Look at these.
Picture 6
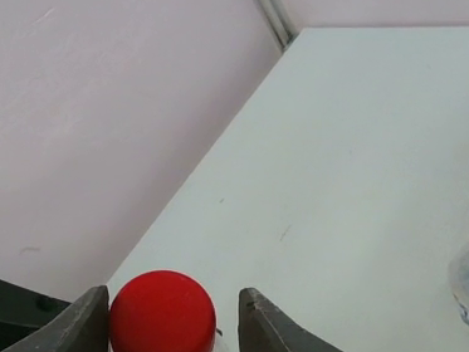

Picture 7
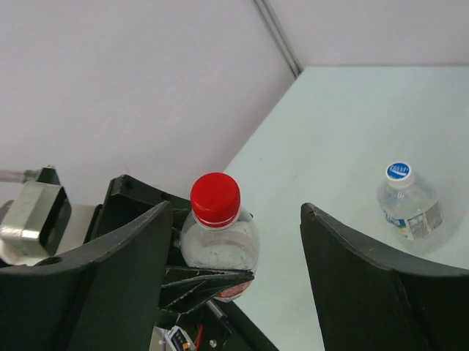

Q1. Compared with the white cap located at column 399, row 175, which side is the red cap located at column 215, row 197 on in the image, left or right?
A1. left

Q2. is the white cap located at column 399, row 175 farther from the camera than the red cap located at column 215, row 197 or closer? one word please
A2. farther

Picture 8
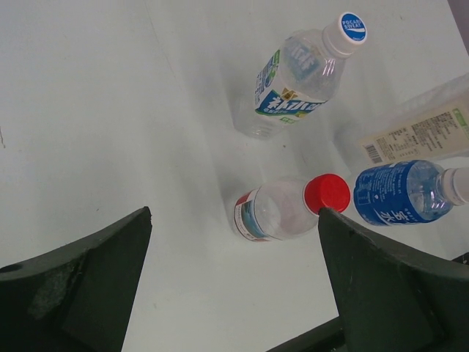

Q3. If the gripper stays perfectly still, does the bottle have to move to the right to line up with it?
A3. no

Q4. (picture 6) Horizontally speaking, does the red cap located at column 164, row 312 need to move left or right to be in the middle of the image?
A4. right

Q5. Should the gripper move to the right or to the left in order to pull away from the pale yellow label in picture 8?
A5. left

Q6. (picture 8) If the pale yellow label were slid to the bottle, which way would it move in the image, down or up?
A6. up

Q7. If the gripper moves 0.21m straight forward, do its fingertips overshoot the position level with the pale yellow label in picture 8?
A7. yes

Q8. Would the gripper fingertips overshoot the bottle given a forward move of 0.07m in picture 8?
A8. no

